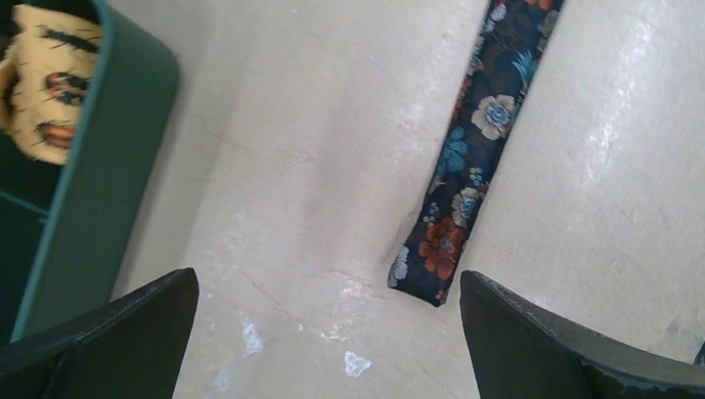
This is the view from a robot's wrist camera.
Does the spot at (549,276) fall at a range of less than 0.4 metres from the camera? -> Yes.
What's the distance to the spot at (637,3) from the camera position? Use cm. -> About 24.9 centimetres.
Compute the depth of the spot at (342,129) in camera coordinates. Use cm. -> About 27.4 centimetres.
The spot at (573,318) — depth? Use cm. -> About 26.1 centimetres.
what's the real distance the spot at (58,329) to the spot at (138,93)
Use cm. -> About 17.8 centimetres.
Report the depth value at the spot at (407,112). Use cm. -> About 26.8 centimetres.
